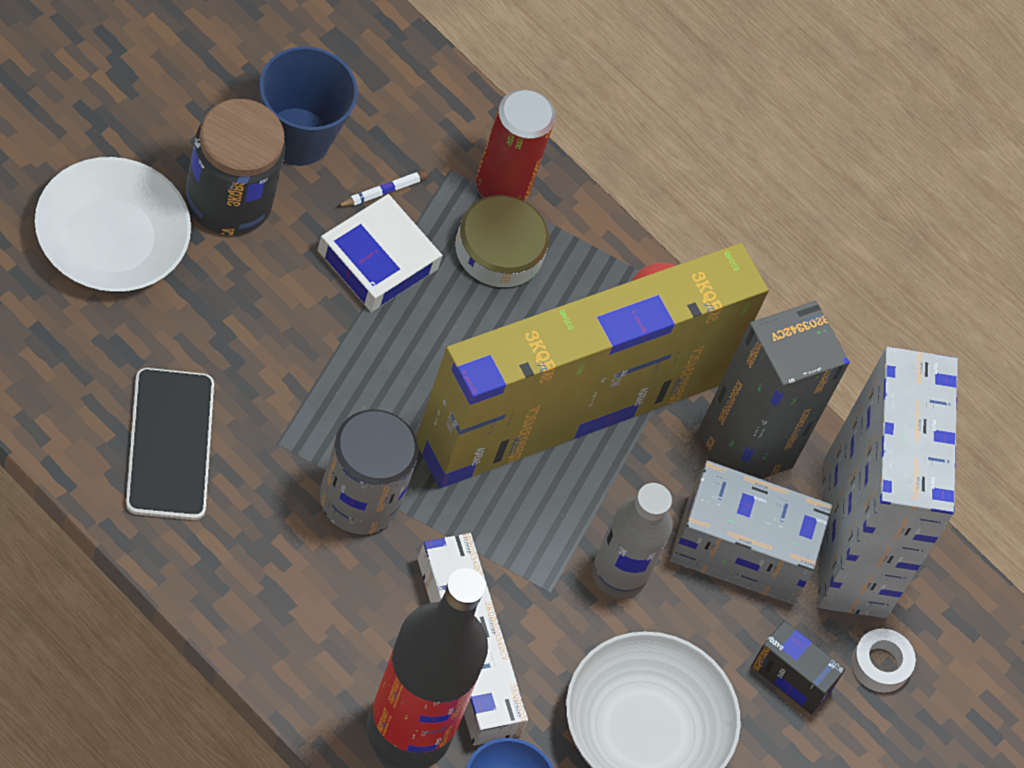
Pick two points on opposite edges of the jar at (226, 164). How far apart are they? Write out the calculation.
Actual size ≈ 8.0 cm
Edges: (192, 156), (278, 177)
Size in pixels = √((278 − 192)² + (177 − 156)²) = 89 px
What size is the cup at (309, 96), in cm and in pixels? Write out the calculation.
Actual size ≈ 9.9 cm
Edges: (292, 48), (329, 147)
Size in pixels = √((329 − 292)² + (147 − 48)²) = 106 px
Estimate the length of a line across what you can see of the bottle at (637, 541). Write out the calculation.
Actual size ≈ 5.0 cm
Edges: (609, 527), (660, 552)
Size in pixels = √((660 − 609)² + (552 − 527)²) = 57 px
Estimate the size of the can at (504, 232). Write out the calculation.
Actual size ≈ 8.9 cm
Edges: (487, 284), (516, 198)
Size in pixels = √((516 − 487)² + (284 − 198)²) = 91 px
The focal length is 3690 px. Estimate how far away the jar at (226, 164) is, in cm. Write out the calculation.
Distance from the camera = focal length × actual size ÷ size in pixels = 3690 × 8.0 ÷ 89 = 331.7 cm
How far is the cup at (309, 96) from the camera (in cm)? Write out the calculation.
Distance from the camera = focal length × actual size ÷ size in pixels = 3690 × 9.9 ÷ 106 = 344.6 cm
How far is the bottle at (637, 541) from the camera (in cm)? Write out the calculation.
Distance from the camera = focal length × actual size ÷ size in pixels = 3690 × 5.0 ÷ 57 = 323.7 cm
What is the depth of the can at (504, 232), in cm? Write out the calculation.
Distance from the camera = focal length × actual size ÷ size in pixels = 3690 × 8.9 ÷ 91 = 360.9 cm
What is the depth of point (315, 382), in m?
3.383
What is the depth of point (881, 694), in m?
3.336
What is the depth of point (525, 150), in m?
3.414
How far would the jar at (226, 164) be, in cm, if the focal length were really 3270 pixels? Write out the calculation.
Distance from the camera = focal length × actual size ÷ size in pixels = 3270 × 8.0 ÷ 89 = 293.9 cm
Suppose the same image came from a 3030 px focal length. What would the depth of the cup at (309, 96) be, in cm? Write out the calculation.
Distance from the camera = focal length × actual size ÷ size in pixels = 3030 × 9.9 ÷ 106 = 283.0 cm
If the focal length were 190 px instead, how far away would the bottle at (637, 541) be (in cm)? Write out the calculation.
Distance from the camera = focal length × actual size ÷ size in pixels = 190 × 5.0 ÷ 57 = 16.7 cm
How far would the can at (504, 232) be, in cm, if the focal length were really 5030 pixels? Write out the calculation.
Distance from the camera = focal length × actual size ÷ size in pixels = 5030 × 8.9 ÷ 91 = 491.9 cm
